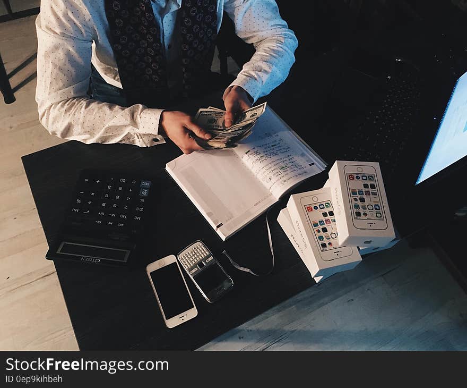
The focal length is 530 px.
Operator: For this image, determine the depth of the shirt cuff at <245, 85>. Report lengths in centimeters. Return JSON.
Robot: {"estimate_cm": 106.0}
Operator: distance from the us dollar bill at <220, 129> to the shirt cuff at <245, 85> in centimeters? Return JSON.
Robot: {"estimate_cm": 12.3}
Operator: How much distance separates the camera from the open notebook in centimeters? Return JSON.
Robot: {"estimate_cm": 97.0}
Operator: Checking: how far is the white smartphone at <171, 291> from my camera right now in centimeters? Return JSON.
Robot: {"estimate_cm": 89.1}
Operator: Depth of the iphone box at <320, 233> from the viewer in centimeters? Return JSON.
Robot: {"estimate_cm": 88.2}
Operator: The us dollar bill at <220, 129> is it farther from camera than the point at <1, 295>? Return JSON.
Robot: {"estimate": false}
